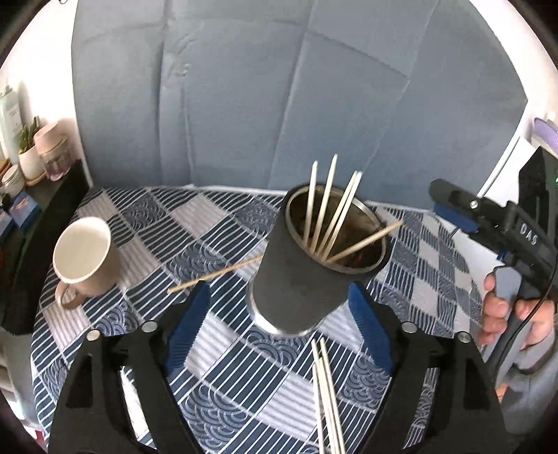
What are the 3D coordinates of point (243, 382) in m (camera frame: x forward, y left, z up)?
(0.205, 0.041, -0.184)

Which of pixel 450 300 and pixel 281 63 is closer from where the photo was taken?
pixel 281 63

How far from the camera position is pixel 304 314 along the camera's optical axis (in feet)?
0.680

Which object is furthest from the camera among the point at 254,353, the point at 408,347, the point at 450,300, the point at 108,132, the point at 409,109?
the point at 450,300

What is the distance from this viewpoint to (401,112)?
31.9 centimetres

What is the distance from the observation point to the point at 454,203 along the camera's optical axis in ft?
0.389

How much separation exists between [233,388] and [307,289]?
0.523ft

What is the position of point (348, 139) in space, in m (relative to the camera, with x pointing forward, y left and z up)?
(0.361, -0.131, 0.164)

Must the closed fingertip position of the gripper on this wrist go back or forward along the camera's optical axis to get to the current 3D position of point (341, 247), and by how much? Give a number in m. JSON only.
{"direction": "forward", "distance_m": 0.097}

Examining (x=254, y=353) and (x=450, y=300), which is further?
(x=450, y=300)

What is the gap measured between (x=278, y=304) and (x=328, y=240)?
0.086m

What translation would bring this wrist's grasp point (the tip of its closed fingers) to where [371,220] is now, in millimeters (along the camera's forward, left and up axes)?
(76, -96, 42)

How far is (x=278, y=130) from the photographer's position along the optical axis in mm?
334

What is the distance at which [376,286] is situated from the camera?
349mm

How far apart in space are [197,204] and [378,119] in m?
0.372

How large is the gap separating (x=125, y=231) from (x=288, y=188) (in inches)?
12.89

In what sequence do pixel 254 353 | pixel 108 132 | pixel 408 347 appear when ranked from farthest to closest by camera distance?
pixel 108 132, pixel 254 353, pixel 408 347

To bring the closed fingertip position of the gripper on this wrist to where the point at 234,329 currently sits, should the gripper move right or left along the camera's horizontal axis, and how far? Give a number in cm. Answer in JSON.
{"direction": "left", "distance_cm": 5.6}

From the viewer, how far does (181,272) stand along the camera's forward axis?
28.1 centimetres

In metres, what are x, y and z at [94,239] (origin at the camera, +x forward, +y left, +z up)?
(0.213, 0.250, -0.015)

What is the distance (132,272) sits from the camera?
0.254 metres

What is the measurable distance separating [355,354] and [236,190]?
36.3 centimetres

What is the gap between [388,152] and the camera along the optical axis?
0.391 meters

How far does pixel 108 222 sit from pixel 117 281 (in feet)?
0.399

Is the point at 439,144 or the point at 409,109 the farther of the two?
the point at 439,144

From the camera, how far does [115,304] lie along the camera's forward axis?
0.708 feet

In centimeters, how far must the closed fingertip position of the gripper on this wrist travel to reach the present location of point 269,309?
12.2
